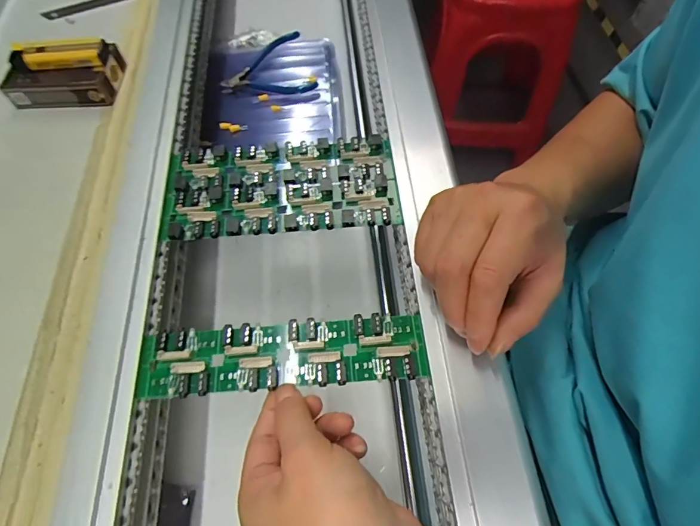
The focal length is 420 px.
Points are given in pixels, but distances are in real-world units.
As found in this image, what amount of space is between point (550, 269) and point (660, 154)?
5.31 inches

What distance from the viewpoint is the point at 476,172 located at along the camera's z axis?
1286 mm

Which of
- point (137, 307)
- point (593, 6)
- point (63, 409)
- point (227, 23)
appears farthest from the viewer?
point (593, 6)

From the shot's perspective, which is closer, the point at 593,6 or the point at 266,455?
the point at 266,455

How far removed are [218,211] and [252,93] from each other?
0.238 meters

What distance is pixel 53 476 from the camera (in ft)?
0.781

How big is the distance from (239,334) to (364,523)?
0.142 metres

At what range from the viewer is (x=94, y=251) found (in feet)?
0.992

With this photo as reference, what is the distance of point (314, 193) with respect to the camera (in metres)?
0.334

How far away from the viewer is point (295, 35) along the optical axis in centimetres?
52.9

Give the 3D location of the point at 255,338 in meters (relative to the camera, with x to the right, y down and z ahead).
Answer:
(-0.062, 0.050, 0.281)

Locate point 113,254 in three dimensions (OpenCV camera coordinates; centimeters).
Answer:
(-16.8, -0.6, 30.2)

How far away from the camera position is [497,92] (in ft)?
4.096

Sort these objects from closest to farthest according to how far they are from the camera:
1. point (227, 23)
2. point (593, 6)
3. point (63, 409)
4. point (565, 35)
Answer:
1. point (63, 409)
2. point (227, 23)
3. point (565, 35)
4. point (593, 6)

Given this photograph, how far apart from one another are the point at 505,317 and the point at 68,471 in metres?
0.262

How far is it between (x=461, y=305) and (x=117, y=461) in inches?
8.63

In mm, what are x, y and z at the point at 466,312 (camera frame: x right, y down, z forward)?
(65, 28, 238)

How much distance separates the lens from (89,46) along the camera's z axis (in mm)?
352

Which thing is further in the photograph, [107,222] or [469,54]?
[469,54]

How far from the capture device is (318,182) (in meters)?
0.338

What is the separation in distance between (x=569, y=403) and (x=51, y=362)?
14.62 inches

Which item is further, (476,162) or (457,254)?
(476,162)

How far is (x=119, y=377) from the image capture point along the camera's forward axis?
266 millimetres
